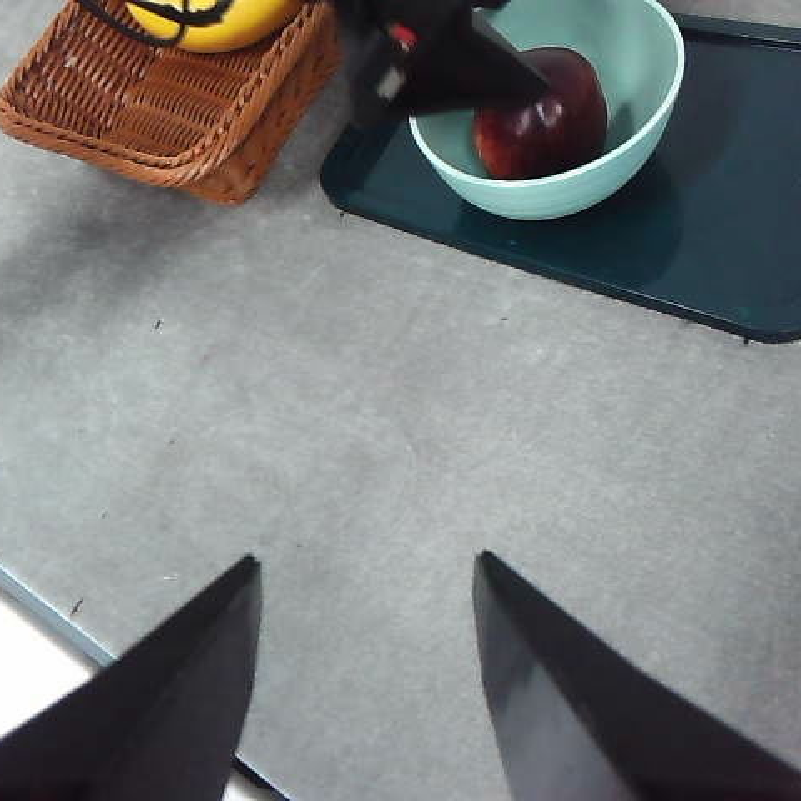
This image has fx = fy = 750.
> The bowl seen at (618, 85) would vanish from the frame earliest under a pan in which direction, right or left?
left
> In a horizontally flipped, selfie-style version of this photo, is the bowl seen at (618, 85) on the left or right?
left
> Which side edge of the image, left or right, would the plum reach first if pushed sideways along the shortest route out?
right
